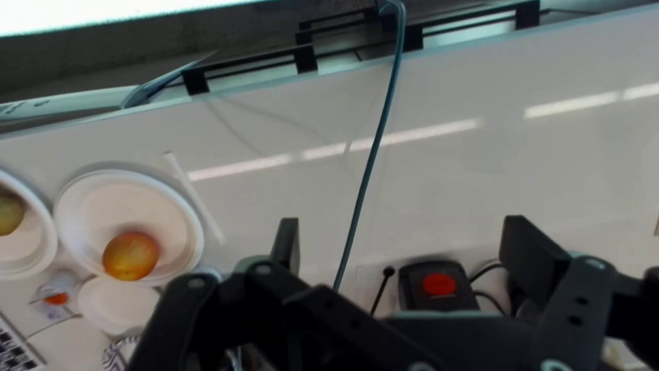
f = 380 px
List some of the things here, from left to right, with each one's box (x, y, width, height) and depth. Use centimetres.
- white plate: [0, 170, 58, 110], 62.5 cm
- green fruit: [0, 194, 25, 42], 55.2 cm
- white plate: [54, 170, 150, 116], 59.6 cm
- white plate: [77, 277, 82, 58], 69.0 cm
- orange yellow fruit: [102, 232, 58, 49], 58.6 cm
- white plastic stick: [164, 151, 63, 95], 58.1 cm
- black box with red button: [398, 261, 81, 50], 60.7 cm

